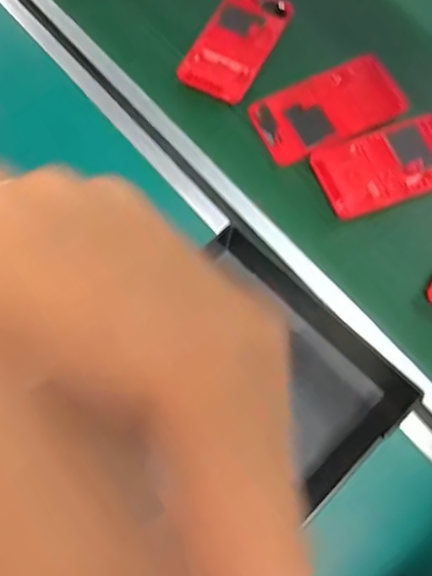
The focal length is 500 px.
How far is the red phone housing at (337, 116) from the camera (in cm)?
42.4
